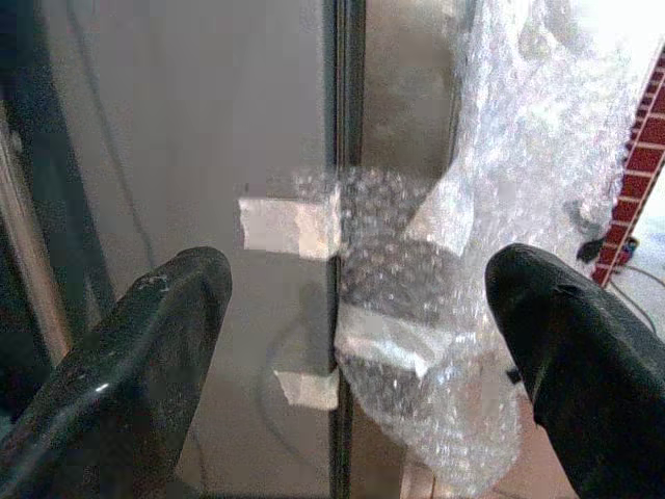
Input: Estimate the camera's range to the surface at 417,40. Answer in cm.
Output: 18 cm
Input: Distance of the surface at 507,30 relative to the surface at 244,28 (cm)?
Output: 12 cm
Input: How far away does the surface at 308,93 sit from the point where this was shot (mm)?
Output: 201 mm
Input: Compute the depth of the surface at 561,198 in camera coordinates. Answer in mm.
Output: 226 mm
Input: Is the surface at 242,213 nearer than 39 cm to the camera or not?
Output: yep
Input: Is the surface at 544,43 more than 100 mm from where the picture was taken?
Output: yep
